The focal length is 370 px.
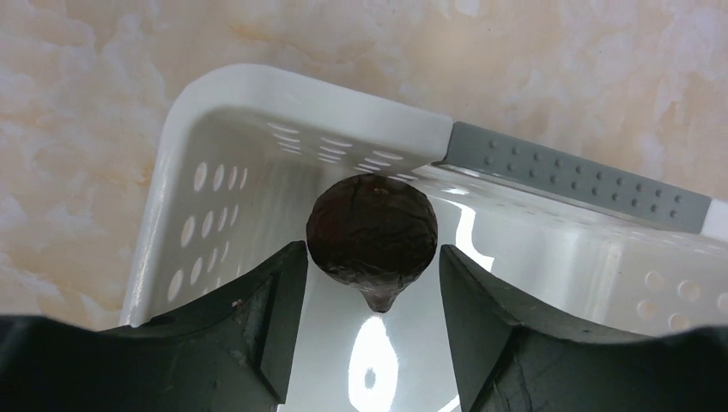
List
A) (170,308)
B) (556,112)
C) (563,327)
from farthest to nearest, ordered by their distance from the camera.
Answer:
(556,112), (170,308), (563,327)

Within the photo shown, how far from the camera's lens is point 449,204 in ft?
0.59

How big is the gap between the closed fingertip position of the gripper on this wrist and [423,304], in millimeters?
51

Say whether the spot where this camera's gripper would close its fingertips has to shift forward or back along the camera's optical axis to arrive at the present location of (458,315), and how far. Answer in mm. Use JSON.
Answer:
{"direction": "back", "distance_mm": 36}

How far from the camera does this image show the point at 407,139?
0.09 metres

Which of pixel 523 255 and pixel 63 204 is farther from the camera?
pixel 523 255

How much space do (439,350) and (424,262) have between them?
0.08 metres

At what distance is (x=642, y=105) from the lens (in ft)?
0.63

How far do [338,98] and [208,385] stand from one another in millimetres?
65

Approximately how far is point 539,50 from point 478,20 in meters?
0.03

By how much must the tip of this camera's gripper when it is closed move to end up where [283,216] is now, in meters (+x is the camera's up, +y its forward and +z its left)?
(0.015, 0.018, 0.039)

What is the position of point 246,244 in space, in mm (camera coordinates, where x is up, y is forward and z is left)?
(-16, 161, 53)

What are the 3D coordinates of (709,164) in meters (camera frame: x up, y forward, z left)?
(0.023, 0.200, -0.185)

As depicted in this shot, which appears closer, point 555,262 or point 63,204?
point 63,204

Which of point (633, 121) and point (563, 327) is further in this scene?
point (633, 121)

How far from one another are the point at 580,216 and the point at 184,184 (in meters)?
0.13

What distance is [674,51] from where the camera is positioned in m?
0.19

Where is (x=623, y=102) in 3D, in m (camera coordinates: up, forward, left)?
(0.054, 0.190, -0.131)

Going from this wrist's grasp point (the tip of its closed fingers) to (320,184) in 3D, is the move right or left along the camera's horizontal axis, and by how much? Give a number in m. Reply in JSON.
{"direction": "left", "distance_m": 0.022}

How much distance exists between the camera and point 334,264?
127 millimetres

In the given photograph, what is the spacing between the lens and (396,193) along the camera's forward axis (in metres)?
0.13

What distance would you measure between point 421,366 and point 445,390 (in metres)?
0.02

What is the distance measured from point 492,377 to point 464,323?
0.079ft

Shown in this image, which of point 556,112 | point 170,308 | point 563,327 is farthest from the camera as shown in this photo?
point 556,112

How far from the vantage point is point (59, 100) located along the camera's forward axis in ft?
0.50

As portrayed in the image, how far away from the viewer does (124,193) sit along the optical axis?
158mm

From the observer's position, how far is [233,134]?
4.34 inches
